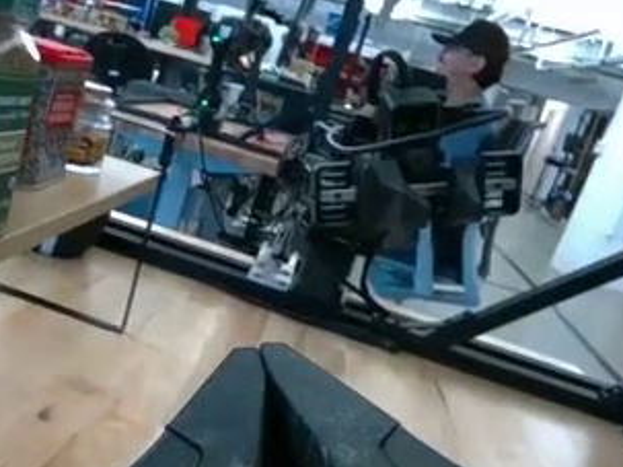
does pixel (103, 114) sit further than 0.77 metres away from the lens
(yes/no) no
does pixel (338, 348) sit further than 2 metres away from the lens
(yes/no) no
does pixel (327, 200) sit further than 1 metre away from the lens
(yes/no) no
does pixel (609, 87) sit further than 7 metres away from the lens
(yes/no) no
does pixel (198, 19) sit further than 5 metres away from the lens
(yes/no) no
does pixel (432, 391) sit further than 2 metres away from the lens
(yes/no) no
